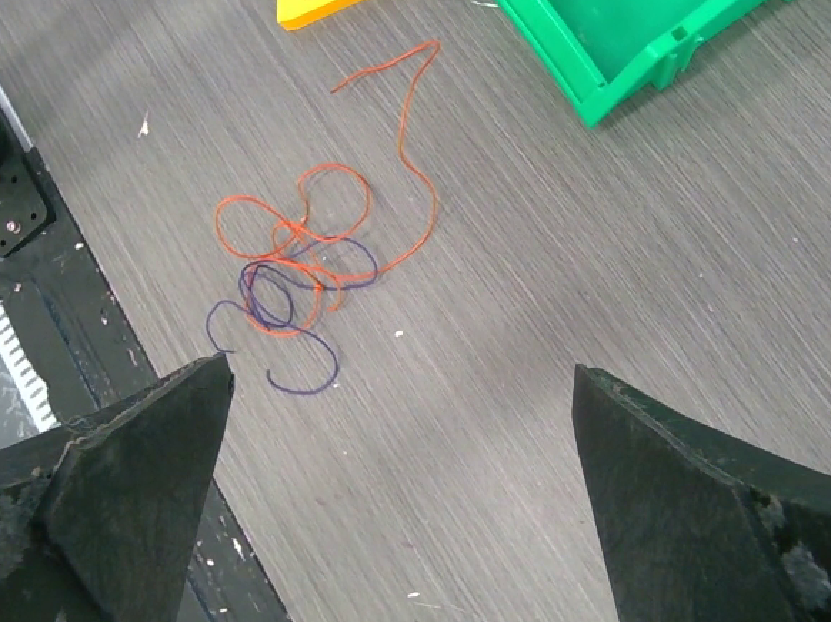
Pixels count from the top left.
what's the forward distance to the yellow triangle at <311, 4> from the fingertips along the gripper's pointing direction Still 379 millimeters.
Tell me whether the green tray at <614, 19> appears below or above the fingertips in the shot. In the shot, the green tray at <614, 19> is above the fingertips.
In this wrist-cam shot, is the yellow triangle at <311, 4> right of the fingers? No.
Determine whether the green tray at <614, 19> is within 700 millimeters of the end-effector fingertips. Yes.
